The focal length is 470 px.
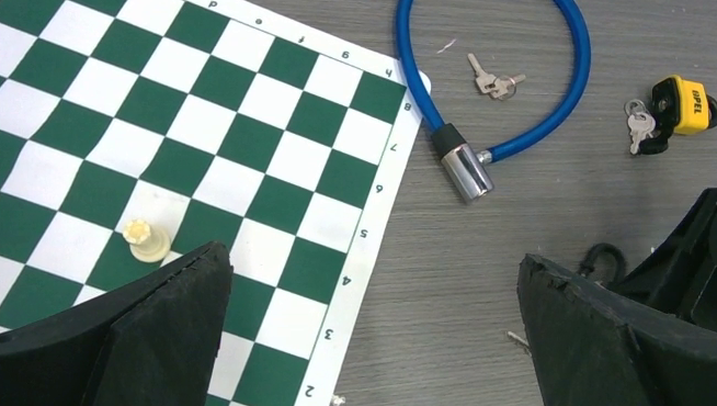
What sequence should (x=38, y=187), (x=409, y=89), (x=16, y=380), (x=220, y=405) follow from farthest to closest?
(x=409, y=89) → (x=38, y=187) → (x=220, y=405) → (x=16, y=380)

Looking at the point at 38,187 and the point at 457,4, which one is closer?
the point at 38,187

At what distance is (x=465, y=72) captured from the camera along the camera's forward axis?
15.65 inches

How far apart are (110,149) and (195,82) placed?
76 mm

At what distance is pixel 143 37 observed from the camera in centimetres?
36.3

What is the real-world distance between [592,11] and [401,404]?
1.302ft

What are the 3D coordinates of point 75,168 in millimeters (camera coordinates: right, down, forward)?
(-188, -23, 325)

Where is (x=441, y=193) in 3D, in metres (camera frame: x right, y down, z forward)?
(0.064, -0.007, 0.361)

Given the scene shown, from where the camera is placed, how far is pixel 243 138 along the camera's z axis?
0.35 m

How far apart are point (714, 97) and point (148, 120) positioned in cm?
50.2

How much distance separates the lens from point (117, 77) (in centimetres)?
35.0

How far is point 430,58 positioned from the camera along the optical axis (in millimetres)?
397

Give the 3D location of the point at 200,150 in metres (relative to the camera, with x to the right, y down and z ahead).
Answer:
(-0.111, -0.037, 0.342)

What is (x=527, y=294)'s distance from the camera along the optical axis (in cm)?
12.9

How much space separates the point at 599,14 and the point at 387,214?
11.80 inches

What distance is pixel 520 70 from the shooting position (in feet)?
1.34

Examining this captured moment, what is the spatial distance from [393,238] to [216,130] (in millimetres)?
150

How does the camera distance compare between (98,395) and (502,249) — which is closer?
(98,395)

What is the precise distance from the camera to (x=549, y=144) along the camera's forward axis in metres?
0.39

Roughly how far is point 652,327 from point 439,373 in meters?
0.26

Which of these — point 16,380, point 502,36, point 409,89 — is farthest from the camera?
point 502,36

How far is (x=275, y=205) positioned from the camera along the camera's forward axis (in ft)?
1.11
